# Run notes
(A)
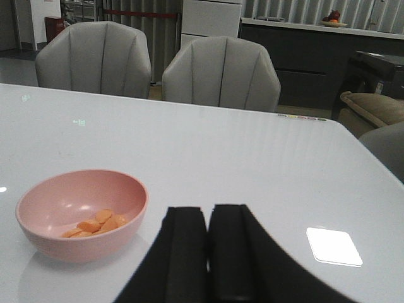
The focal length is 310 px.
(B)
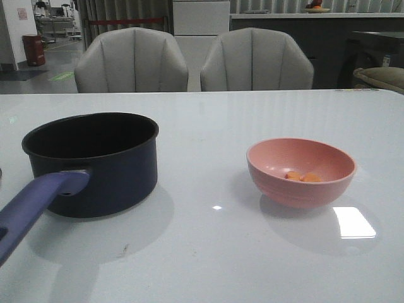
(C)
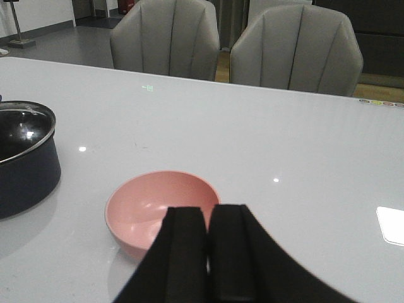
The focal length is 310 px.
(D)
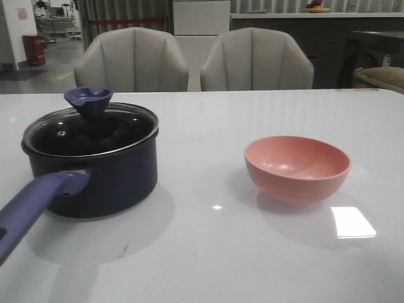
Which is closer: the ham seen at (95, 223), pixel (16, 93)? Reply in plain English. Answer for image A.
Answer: The ham seen at (95, 223) is closer to the camera.
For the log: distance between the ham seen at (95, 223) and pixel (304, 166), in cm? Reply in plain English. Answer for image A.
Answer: Best guess: 39.7 cm.
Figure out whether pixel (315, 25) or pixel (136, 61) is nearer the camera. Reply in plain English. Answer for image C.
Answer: I'd say pixel (315, 25).
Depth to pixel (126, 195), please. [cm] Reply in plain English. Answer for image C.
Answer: About 39.7 cm from the camera.
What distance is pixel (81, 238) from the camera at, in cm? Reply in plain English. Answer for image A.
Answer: About 28.7 cm from the camera.
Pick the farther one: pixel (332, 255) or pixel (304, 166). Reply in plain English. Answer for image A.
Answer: Pixel (304, 166) is further.
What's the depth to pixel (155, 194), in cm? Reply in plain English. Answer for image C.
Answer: Estimated at 42.1 cm.
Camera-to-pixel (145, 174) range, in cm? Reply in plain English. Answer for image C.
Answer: The camera is 41.7 cm from pixel (145, 174).
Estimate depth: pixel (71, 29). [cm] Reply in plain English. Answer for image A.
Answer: I'd say 127.4 cm.
